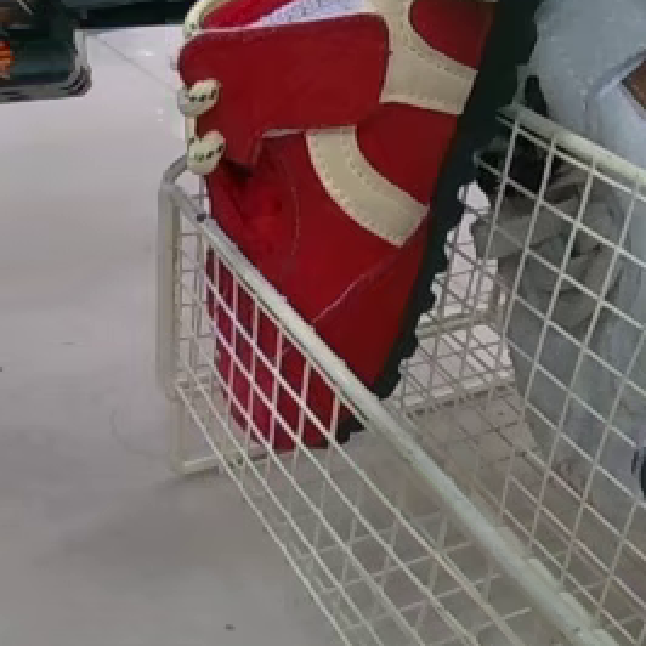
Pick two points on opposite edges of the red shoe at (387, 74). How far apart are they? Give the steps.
Actual size ~ 6.9 cm
Edge pixels: (188, 32), (509, 100)
Size in the image = sqrt((509 - 188)**2 + (100 - 32)**2) = 328 px
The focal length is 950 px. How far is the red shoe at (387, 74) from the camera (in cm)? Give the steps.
Depth = focal length * actual size / size in the image = 950 * 6.9 / 328 = 20.0 cm
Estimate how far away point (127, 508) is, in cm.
31.9
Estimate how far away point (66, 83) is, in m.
0.225
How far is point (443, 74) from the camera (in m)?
0.194
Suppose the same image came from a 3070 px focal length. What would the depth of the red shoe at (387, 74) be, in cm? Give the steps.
Depth = focal length * actual size / size in the image = 3070 * 6.9 / 328 = 64.6 cm
